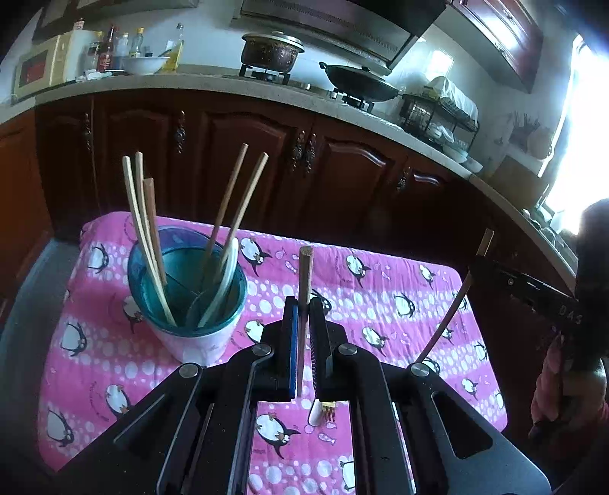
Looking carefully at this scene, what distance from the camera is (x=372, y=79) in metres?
0.716

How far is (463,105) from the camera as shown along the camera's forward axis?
0.935m

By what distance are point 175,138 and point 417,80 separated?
52.69 inches

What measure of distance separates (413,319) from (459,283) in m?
0.218

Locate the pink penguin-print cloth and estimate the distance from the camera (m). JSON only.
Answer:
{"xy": [381, 289], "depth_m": 0.439}

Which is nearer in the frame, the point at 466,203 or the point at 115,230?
the point at 115,230

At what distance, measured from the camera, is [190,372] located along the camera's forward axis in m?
0.066

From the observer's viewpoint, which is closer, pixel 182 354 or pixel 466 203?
pixel 182 354

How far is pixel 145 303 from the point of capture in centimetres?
18.0

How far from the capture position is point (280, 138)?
2.311 feet

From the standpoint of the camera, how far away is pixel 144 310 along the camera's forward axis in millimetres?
165

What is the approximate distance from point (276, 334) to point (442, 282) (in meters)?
0.536

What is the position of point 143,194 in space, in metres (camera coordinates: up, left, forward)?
(0.054, 0.153, 0.187)

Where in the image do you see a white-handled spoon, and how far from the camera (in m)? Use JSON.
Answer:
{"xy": [225, 278], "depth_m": 0.239}

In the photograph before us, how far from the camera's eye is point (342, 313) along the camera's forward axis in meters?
0.388

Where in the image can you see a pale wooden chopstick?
(305,274)

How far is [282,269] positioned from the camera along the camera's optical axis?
0.395 meters

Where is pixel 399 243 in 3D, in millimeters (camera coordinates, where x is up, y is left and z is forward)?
(27, -491, 1106)

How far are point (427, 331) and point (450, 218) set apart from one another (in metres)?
0.807

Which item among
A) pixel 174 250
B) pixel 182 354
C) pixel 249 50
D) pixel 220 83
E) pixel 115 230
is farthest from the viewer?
pixel 249 50
